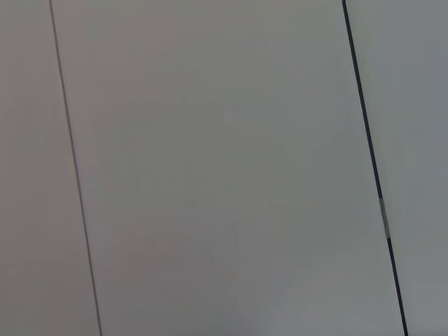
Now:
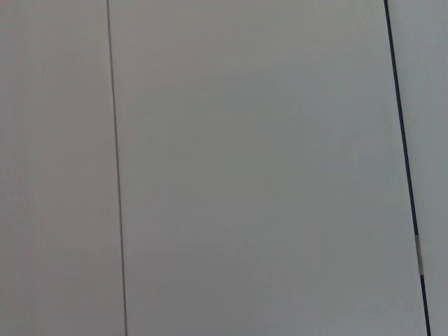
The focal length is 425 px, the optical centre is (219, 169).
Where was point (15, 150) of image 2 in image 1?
out of view
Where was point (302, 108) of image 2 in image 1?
[258, 78]
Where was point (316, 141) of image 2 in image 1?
[276, 111]
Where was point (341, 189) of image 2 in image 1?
[304, 157]
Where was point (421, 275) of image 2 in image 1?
[388, 238]
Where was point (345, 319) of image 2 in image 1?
[317, 287]
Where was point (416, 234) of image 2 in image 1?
[381, 198]
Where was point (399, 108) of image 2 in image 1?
[356, 69]
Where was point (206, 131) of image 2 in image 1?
[162, 109]
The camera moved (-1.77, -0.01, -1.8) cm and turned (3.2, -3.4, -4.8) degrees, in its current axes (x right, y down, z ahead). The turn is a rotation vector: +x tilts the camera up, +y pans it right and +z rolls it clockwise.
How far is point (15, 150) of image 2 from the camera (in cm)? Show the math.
In image 1: out of view, so can't triangulate
Depth ~ 64.2 cm
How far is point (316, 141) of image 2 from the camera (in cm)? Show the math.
In image 1: (276, 111)
Lens distortion: small
Corrected for the turn = (276, 111) rotated by (-3.2, 3.4, 4.8) degrees = (305, 141)
Shift in x = 305 - 316 = -11 px
Pixels from centre = 305 - 219 = 86 px
Depth = (focal length * move right - pixels from centre * move ahead) / shift = (425 * (-1.77) - 86 * (-1.8)) / (-11) = (-752.25 - (-154.8)) / (-11) = -597.45 / (-11) = 54.3 cm
